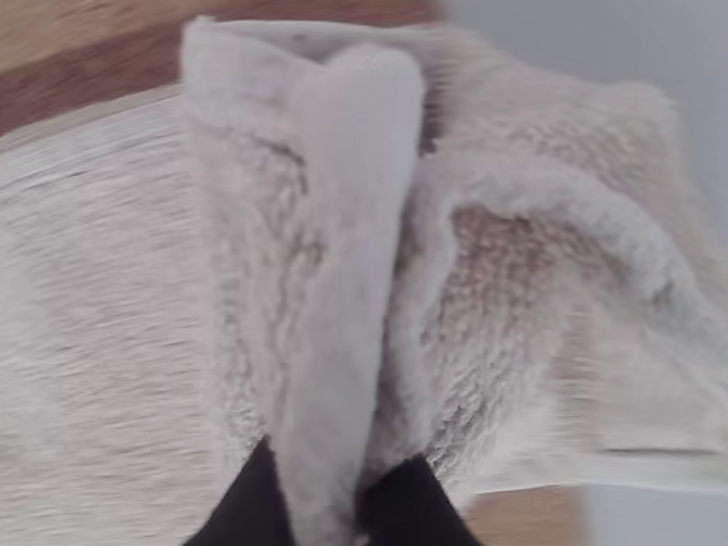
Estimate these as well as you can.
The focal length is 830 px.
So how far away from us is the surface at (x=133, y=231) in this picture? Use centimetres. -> 16.3 cm.
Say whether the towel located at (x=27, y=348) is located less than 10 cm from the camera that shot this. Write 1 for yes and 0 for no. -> 0
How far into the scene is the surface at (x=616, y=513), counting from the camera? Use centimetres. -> Estimated at 17.4 cm.
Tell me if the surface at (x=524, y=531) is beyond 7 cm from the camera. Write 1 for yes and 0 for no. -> 1
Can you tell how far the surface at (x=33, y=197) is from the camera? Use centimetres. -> Around 16.3 cm.
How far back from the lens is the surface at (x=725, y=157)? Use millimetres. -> The camera is 156 mm from the surface at (x=725, y=157).
